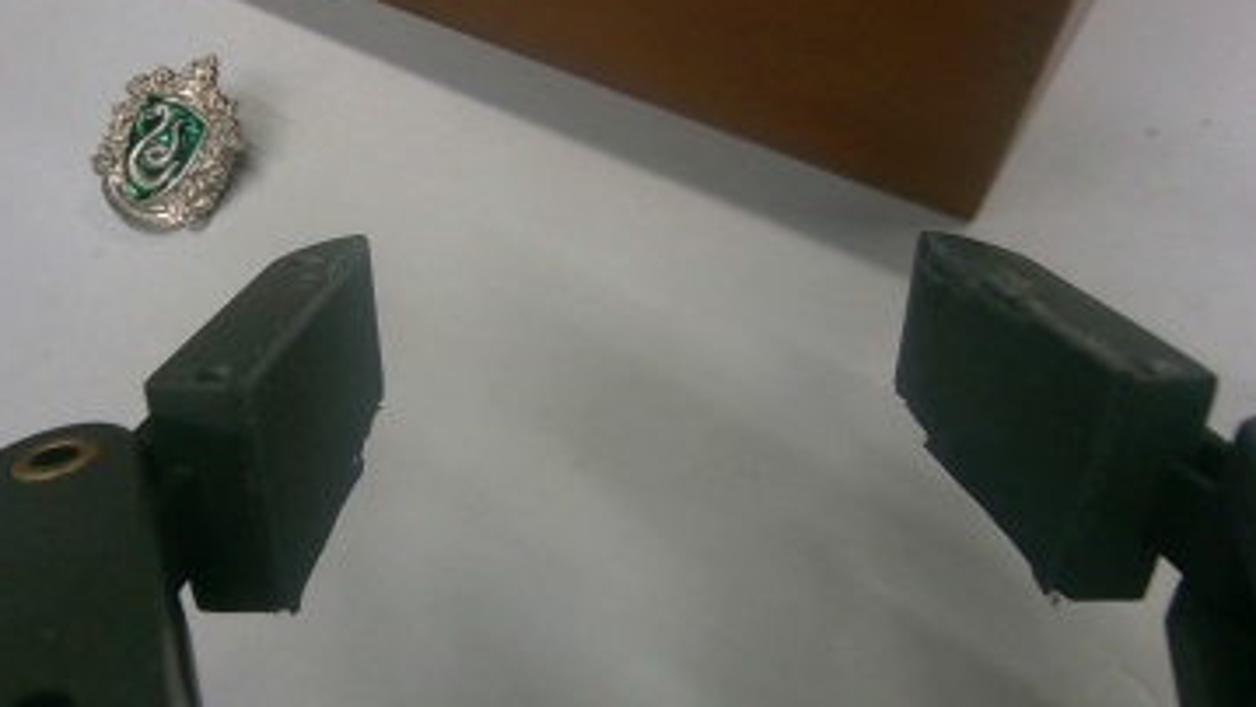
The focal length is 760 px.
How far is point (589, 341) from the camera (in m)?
0.133
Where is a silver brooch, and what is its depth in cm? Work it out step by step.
Pixel: (173, 138)
Edge pixels: (138, 222), (208, 58)
Apparent span = √((208 − 138)² + (222 − 58)²) = 178 px
Actual span ≈ 3.9 cm
Distance = focal length × actual span / apparent span = 760 × 3.9 / 178 = 16.7 cm
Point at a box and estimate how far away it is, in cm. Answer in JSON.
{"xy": [830, 8], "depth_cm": 10.7}
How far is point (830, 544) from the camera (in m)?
0.110
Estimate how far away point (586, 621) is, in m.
0.112
